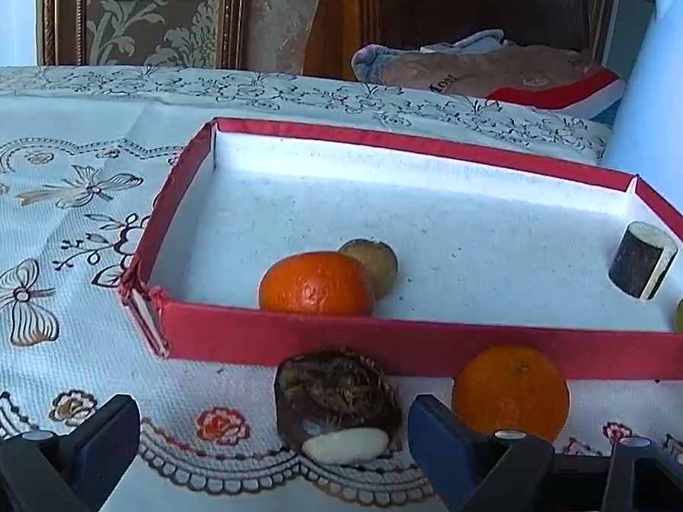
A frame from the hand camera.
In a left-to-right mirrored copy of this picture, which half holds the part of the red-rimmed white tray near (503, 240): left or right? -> left
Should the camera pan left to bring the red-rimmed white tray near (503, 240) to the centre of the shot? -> no
